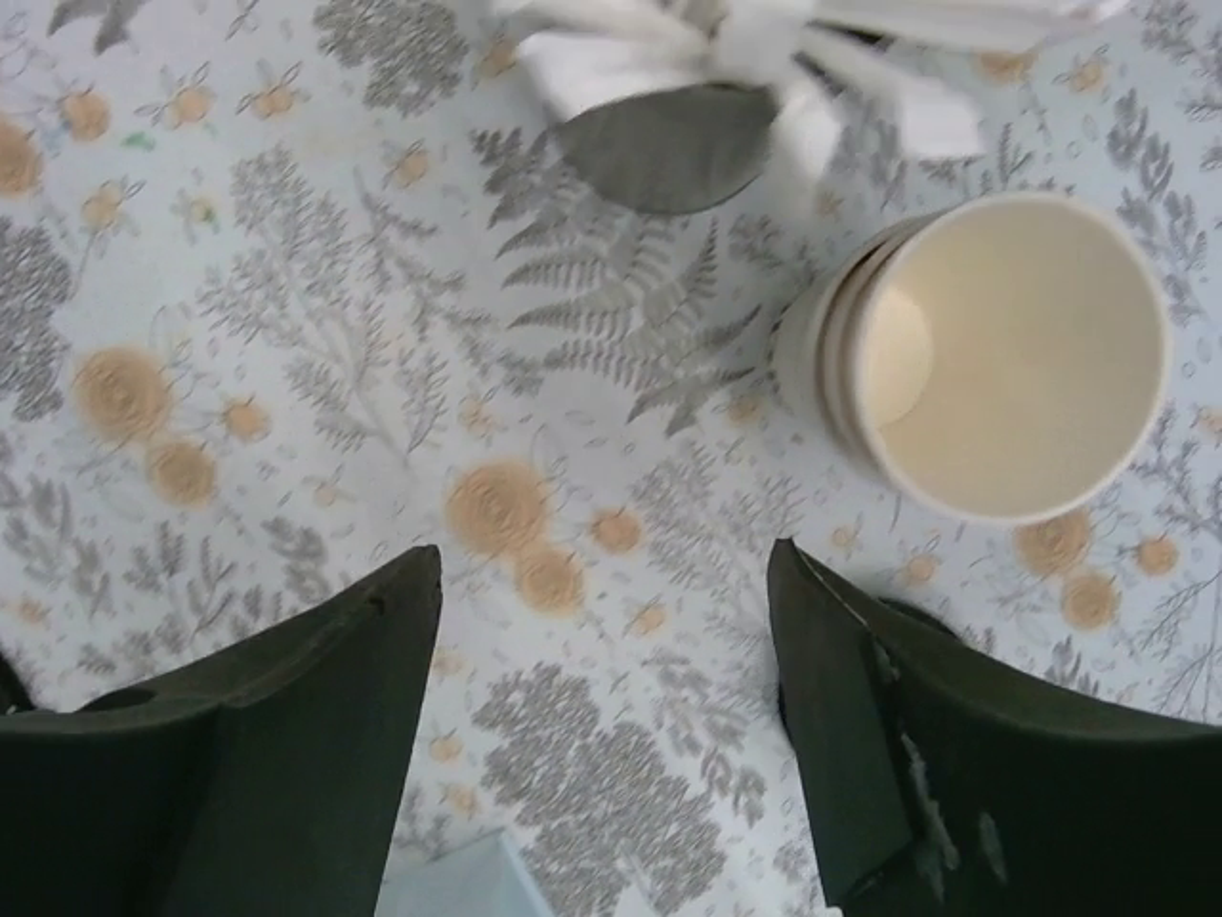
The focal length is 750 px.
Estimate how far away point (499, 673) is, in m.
0.36
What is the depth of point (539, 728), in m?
0.36
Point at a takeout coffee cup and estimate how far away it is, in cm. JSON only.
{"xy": [982, 354], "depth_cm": 26.3}
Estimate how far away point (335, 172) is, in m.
0.32
